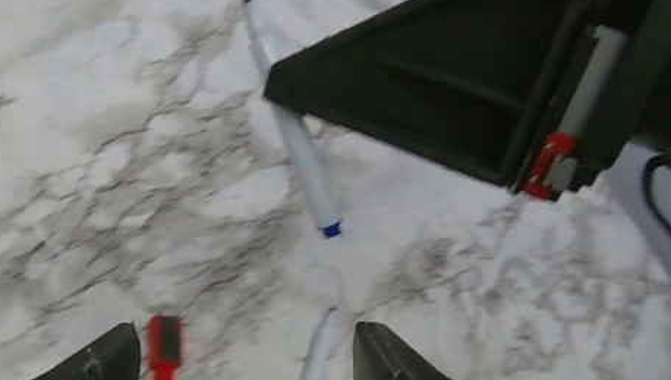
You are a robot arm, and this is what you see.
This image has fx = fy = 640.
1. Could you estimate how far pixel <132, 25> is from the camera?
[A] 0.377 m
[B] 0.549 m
A
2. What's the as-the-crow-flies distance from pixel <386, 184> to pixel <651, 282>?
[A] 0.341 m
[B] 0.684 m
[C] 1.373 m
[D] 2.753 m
A
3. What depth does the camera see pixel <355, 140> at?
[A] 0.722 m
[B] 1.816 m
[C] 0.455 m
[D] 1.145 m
C
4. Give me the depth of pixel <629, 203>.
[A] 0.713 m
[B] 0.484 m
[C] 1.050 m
A
